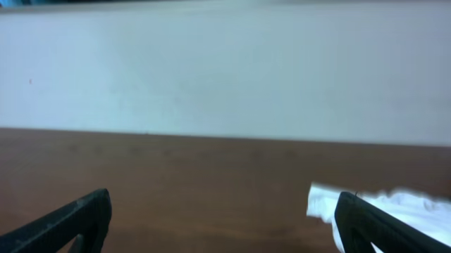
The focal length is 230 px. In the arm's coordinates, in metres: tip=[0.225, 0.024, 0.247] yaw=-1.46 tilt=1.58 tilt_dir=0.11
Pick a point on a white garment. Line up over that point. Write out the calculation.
White garment: at (423, 211)
Where the gripper would land: below the image
Gap right in the image ≈ 0.304 m
Gap up in the image ≈ 0.205 m
Image right, in the arm's axes = (cos(yaw), sin(yaw)) = (cos(-1.46), sin(-1.46)) = (0.111, -0.994)
Image up, in the arm's axes = (-sin(yaw), cos(yaw)) = (0.994, 0.111)
Move = gap right × image right + gap up × image up = 0.304 × (0.111, -0.994) + 0.205 × (0.994, 0.111) = (0.238, -0.279) m
New position = tip + move = (0.225, 0.024) + (0.238, -0.279) = (0.463, -0.255) m
Distance to move = √(0.238² + (-0.279)²) = 0.367 m
Lined up before moving (within 0.02 m)? 0.367 ≥ 0.02, so no
